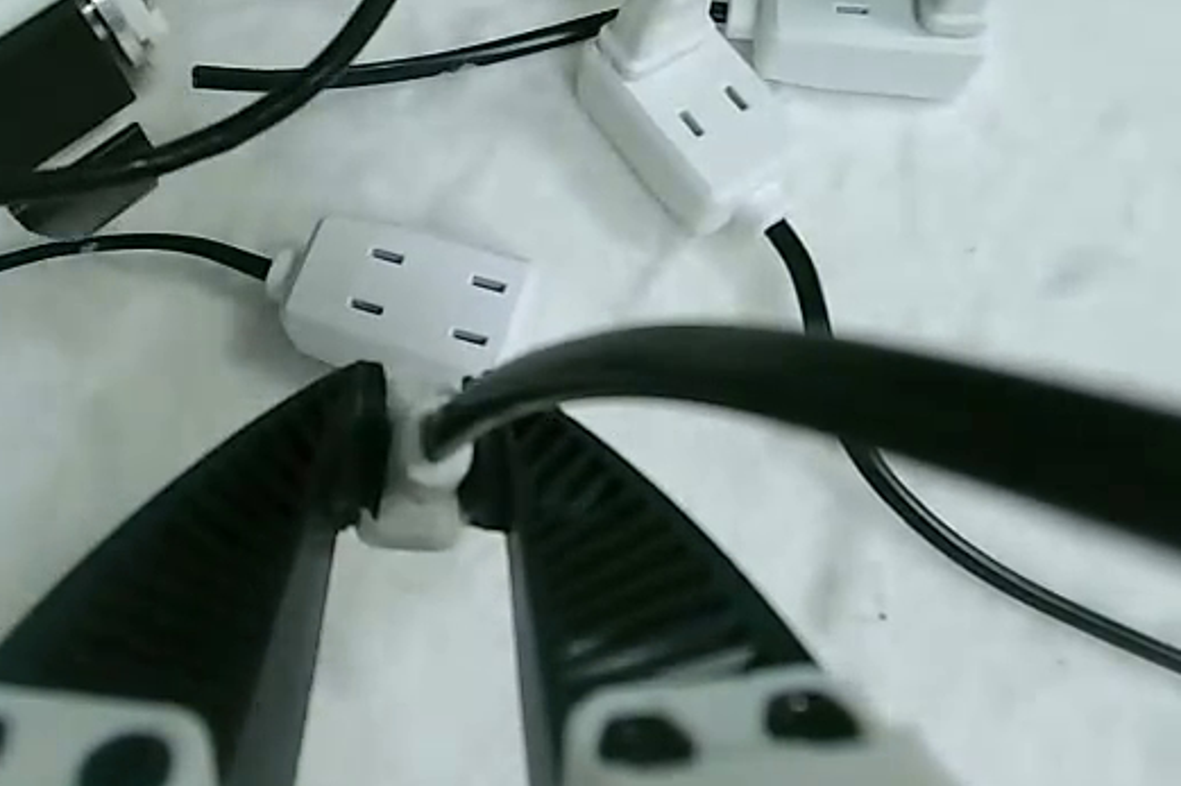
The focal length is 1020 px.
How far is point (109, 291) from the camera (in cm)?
22.7
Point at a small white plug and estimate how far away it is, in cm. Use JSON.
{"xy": [674, 98], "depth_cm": 21.9}
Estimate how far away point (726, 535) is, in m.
0.200
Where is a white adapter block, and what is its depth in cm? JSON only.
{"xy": [830, 16], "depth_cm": 22.7}
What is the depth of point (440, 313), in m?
0.199
